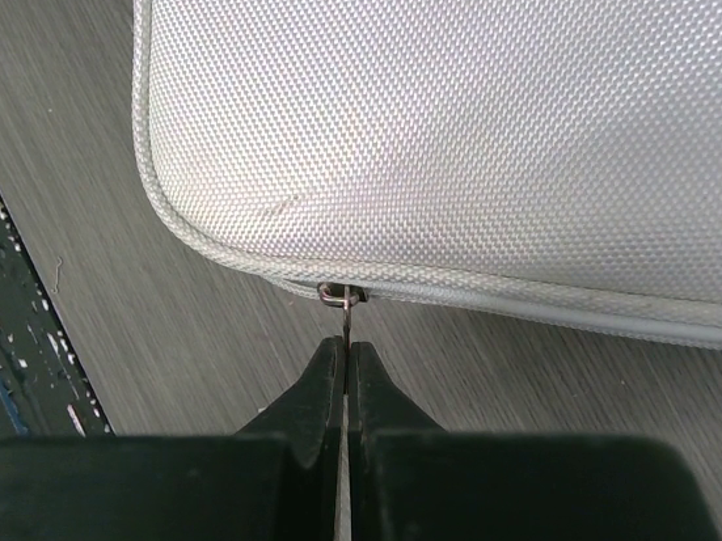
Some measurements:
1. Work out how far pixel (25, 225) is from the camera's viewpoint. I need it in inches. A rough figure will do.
11 inches
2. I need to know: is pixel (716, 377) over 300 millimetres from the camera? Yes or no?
no
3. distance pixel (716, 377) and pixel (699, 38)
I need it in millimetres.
130 millimetres
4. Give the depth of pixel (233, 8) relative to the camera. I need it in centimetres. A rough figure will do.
13 centimetres
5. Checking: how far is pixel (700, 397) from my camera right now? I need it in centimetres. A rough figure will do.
18 centimetres
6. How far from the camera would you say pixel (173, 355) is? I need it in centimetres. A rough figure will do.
26 centimetres
